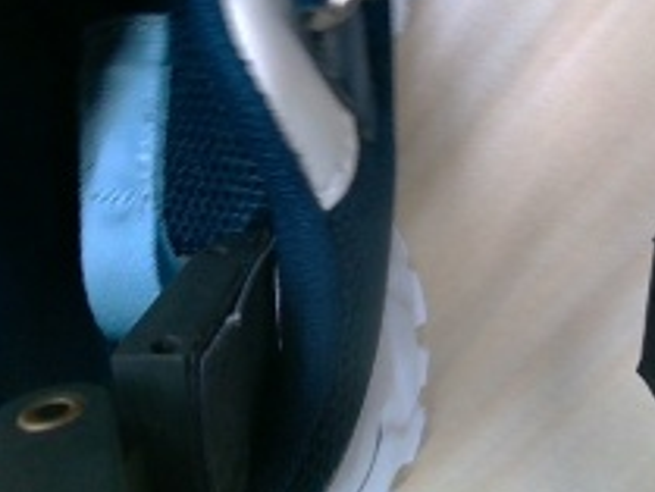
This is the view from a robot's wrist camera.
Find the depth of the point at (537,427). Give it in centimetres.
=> Close to 16.4 centimetres.
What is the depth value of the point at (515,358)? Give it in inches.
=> It's roughly 6.4 inches from the lens.
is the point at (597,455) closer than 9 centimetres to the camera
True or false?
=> false
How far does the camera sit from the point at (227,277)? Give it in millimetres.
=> Close to 85 millimetres.
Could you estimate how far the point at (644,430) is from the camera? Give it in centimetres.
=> About 16.0 centimetres.
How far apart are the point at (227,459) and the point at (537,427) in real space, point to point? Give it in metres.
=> Roughly 0.110 metres.
